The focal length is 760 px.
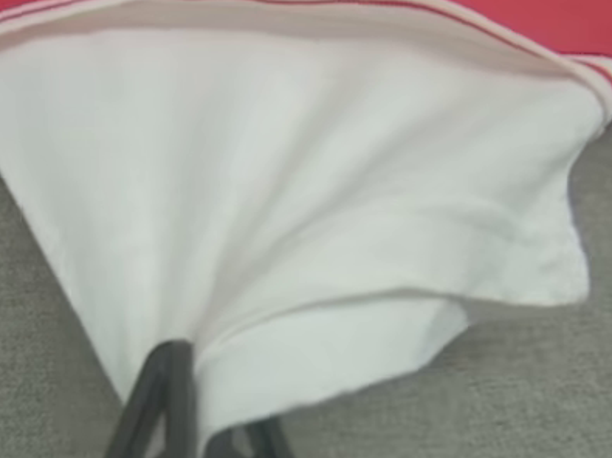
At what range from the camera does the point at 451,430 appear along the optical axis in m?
0.182

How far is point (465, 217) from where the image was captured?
0.495ft

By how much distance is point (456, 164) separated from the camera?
167 millimetres

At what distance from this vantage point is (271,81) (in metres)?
0.173

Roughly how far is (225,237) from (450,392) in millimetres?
81

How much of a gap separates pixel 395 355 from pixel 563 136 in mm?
86

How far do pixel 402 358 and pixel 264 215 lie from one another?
3.6 centimetres

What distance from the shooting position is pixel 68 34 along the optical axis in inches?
6.94

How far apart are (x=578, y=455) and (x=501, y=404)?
22mm

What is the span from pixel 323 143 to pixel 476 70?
5.3 centimetres

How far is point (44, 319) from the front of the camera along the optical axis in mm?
160

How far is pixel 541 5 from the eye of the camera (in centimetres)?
25.1

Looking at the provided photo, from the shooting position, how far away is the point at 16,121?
0.157 meters

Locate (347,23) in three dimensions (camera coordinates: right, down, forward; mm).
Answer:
(9, -50, 195)

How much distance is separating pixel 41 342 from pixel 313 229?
2.66 inches

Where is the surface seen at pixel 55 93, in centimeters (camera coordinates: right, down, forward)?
(-5.5, -3.0, 16.3)

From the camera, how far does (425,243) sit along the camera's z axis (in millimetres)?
139

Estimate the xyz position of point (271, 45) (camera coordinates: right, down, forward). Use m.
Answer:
(-0.009, -0.042, 0.183)
